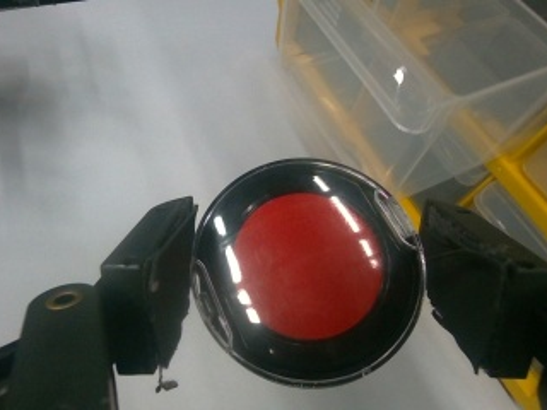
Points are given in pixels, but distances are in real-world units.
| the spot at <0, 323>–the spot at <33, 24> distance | 32.0 cm |
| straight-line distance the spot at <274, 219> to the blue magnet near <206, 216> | not in view |
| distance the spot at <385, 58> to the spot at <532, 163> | 10.6 cm |
